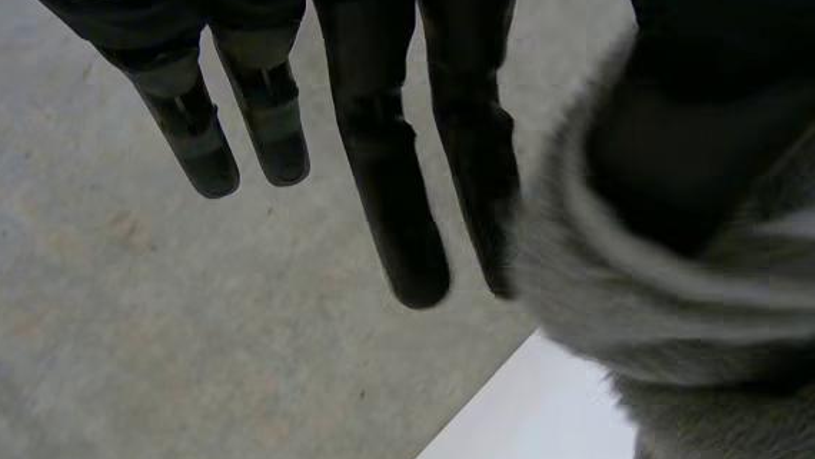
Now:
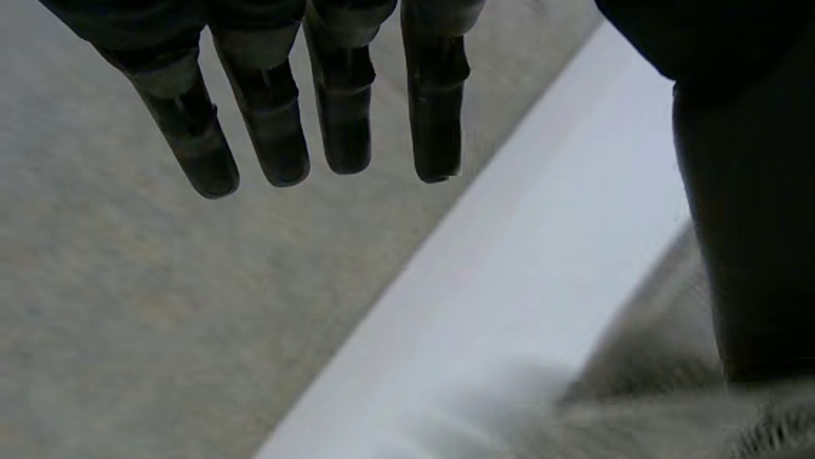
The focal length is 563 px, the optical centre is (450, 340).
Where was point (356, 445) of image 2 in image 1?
out of view
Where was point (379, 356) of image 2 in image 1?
out of view
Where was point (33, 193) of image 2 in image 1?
[189, 341]
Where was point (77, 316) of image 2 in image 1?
[210, 432]
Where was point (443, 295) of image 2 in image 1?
[482, 454]
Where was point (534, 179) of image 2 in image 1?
[572, 355]
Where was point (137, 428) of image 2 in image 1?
out of view
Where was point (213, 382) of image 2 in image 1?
out of view
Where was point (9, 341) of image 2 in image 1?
[163, 447]
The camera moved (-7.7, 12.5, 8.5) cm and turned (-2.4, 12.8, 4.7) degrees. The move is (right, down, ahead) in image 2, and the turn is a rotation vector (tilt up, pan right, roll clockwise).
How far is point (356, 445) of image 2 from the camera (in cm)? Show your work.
Match in image 1: out of view, so can't triangulate
Depth ≈ 38.4 cm
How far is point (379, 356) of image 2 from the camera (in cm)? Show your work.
Match in image 1: out of view, so can't triangulate
Depth ≈ 46.6 cm
